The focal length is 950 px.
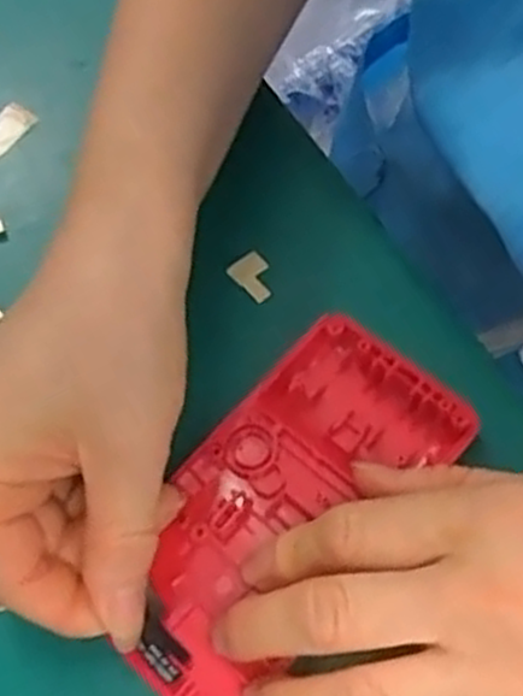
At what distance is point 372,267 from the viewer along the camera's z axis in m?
0.337

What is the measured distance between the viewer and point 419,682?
23.0cm

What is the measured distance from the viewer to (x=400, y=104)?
1.403 feet

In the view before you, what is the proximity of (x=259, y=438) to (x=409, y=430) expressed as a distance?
0.154ft

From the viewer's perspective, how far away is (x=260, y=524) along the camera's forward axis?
29.2cm

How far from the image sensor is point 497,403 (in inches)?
13.06

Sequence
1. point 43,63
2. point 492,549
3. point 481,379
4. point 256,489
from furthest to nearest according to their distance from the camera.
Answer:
point 43,63 > point 481,379 > point 256,489 > point 492,549

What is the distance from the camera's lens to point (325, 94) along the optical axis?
57.4cm

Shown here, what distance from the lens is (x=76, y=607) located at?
26.0 centimetres

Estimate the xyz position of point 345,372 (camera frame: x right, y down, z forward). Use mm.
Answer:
(28, 8, 313)

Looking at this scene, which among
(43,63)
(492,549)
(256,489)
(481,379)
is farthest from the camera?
(43,63)

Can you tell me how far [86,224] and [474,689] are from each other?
0.505 feet

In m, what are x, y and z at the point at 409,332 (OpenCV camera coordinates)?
(0.052, -0.006, 0.337)

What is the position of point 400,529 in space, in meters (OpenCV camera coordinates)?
(0.035, 0.046, 0.245)

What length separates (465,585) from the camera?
0.231 m

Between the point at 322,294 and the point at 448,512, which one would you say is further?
the point at 322,294

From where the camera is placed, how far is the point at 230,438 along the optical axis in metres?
0.301

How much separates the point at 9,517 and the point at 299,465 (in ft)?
0.299

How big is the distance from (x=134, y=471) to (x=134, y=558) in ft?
0.081

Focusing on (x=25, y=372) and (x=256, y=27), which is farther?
(x=256, y=27)

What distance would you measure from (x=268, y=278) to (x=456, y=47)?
0.331 ft

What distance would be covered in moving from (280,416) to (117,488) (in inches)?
2.74
